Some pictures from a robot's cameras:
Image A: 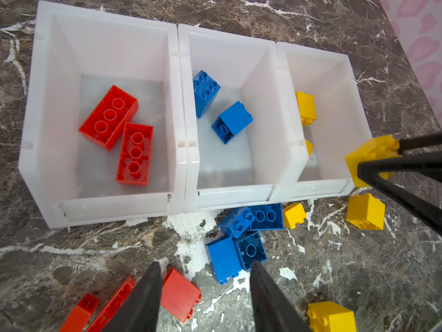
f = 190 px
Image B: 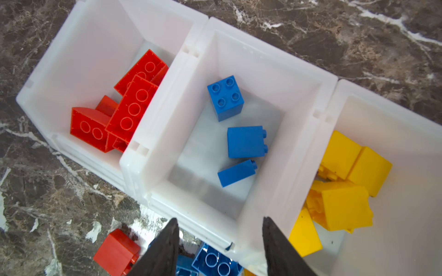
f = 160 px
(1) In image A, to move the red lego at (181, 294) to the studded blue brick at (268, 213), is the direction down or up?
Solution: up
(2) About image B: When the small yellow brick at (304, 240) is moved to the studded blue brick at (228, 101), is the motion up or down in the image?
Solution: up
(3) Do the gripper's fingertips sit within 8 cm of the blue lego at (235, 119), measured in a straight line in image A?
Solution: nope
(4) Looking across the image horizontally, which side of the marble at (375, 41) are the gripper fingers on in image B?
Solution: left
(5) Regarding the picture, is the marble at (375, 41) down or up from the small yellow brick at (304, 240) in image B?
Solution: up
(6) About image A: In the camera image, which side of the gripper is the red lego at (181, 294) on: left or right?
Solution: left
